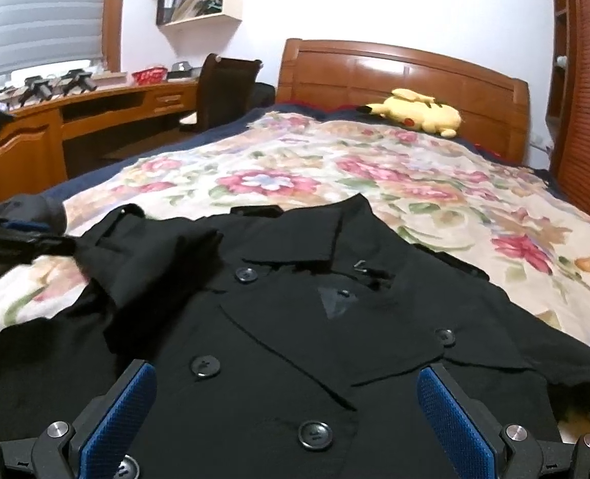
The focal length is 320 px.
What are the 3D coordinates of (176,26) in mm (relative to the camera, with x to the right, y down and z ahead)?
(-800, -1520, 1719)

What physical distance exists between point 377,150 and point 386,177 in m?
0.381

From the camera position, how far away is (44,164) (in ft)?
2.998

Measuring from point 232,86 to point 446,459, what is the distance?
4.934ft

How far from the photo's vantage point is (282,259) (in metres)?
0.360

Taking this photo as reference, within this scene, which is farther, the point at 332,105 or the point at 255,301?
the point at 332,105

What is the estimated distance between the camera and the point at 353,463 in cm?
15.9

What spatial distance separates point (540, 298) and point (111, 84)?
2081 mm

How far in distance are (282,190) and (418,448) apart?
0.521 m

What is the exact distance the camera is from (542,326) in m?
0.263

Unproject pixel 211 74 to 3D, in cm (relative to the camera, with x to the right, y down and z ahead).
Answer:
(-33.1, -68.1, 113.2)

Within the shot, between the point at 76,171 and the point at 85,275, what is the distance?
1.152 metres

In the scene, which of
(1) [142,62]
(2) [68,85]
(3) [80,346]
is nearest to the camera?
(3) [80,346]

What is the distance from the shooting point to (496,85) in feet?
4.484

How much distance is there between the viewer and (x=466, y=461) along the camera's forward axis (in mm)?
61

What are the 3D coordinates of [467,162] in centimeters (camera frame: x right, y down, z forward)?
(72.1, -33.9, 115.3)

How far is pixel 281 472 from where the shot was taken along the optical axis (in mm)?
150

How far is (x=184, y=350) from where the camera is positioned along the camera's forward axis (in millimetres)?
236

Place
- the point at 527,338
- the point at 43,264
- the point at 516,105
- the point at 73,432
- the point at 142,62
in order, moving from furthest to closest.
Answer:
the point at 142,62
the point at 516,105
the point at 43,264
the point at 527,338
the point at 73,432

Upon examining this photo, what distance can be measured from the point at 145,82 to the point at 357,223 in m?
1.744

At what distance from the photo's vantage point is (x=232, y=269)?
346mm

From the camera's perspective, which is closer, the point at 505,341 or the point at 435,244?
the point at 505,341

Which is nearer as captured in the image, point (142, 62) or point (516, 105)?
point (516, 105)
